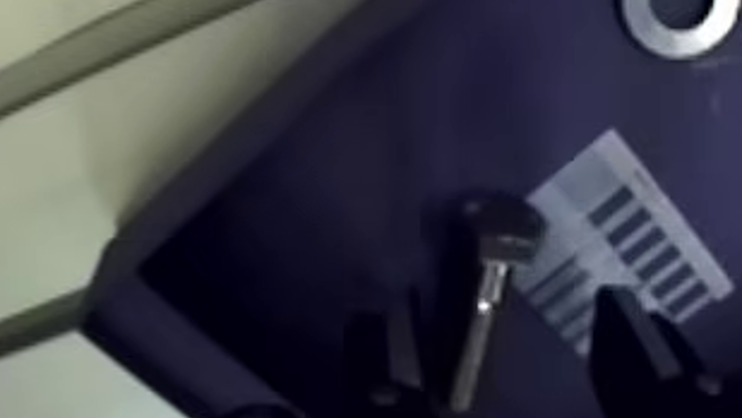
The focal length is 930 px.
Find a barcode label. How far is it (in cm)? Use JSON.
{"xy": [620, 241], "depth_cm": 18.3}
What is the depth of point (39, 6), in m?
0.163
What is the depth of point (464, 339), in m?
0.183
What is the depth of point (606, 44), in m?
0.164
